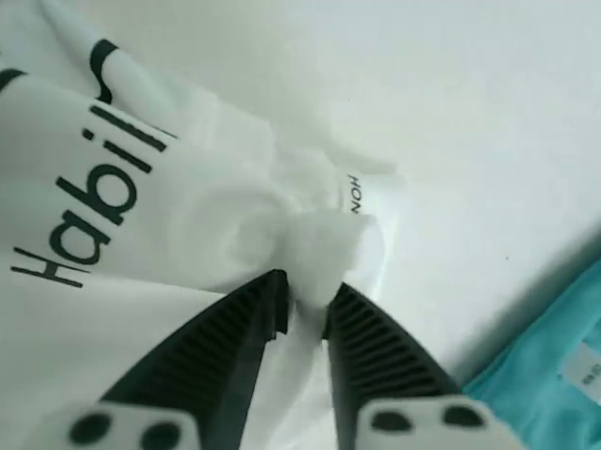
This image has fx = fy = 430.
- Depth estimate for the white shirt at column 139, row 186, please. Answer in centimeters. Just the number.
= 12.3
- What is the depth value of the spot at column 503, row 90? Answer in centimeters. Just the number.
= 12.8
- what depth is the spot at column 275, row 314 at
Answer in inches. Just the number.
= 4.9
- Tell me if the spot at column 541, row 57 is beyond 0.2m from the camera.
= No.
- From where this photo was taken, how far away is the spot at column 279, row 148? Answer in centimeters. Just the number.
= 13.1
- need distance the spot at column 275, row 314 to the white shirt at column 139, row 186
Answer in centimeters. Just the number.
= 5.3
